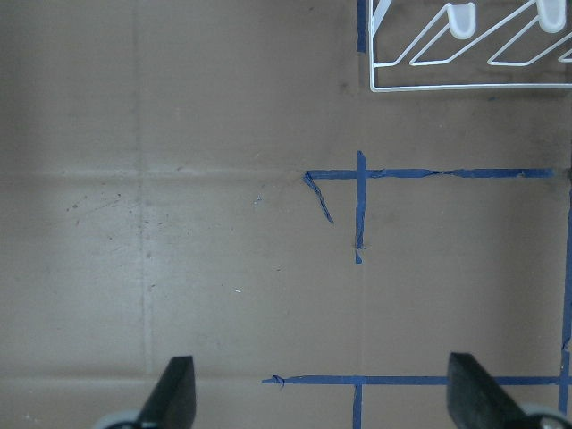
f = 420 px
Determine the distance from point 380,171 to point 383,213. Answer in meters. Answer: about 0.048 m
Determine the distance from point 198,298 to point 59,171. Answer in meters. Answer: about 0.218 m
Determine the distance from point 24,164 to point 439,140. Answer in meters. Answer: about 0.475 m
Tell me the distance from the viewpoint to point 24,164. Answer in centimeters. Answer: about 47.9 cm
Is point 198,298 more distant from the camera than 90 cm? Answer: nope
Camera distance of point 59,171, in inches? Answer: about 18.9 in
